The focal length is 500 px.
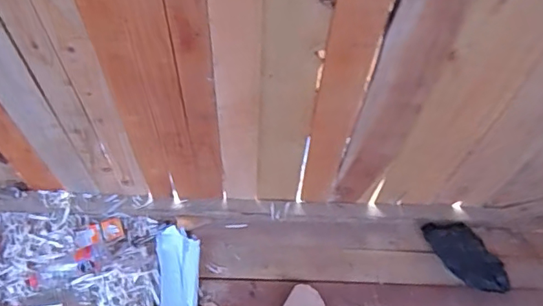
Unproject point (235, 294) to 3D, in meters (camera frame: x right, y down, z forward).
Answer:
(-0.097, 0.375, 1.330)

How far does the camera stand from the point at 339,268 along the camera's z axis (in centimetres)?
139.8

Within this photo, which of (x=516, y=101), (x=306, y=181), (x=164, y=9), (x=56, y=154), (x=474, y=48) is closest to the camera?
(x=164, y=9)

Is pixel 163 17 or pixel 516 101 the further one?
pixel 516 101

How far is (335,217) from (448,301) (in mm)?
374

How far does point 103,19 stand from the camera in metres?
0.828

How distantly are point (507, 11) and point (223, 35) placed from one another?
46.7 centimetres

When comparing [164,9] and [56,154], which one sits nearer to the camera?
[164,9]

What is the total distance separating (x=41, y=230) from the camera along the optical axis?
1.323 meters

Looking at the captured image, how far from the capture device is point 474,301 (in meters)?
1.390

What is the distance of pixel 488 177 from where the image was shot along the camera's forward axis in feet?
4.424

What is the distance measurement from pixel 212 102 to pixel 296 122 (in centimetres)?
21.8

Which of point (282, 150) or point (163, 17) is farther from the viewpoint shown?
point (282, 150)

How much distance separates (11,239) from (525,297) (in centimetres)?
140.9

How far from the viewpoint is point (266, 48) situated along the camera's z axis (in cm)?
91.6

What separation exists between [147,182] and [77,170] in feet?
0.598

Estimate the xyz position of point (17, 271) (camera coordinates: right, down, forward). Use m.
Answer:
(-0.659, 0.307, 1.268)

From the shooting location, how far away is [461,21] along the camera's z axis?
2.822 ft

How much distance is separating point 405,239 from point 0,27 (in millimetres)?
1129

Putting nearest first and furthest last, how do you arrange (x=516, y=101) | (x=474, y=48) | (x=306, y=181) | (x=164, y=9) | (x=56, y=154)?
(x=164, y=9) → (x=474, y=48) → (x=516, y=101) → (x=56, y=154) → (x=306, y=181)

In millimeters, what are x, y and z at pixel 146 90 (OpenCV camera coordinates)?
(-247, -123, 980)

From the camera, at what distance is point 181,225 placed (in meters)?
1.385

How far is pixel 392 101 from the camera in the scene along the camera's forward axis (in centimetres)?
104.3
